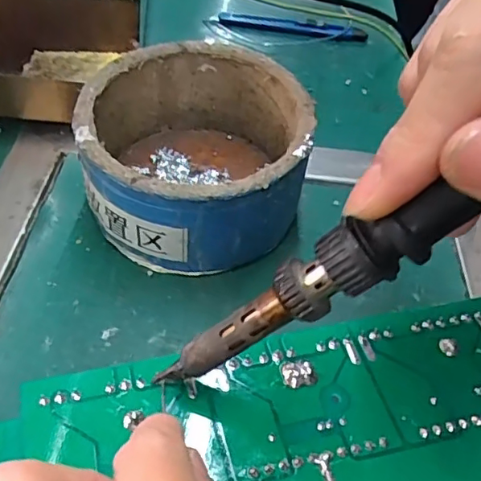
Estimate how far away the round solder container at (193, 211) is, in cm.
30.1
